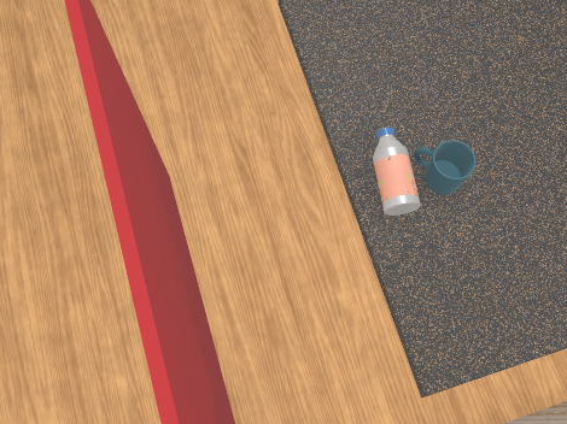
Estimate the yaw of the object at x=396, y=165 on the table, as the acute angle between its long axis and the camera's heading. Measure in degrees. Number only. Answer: 9
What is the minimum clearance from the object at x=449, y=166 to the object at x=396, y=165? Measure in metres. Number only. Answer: 0.009
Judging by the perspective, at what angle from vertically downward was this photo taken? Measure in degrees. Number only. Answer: 18
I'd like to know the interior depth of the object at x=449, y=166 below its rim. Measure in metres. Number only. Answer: 0.076
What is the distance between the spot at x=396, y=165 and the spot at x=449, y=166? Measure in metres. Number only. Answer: 0.124
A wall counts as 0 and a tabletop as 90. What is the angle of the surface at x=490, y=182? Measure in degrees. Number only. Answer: 90
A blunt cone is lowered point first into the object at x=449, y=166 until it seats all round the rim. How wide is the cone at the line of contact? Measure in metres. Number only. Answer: 0.067
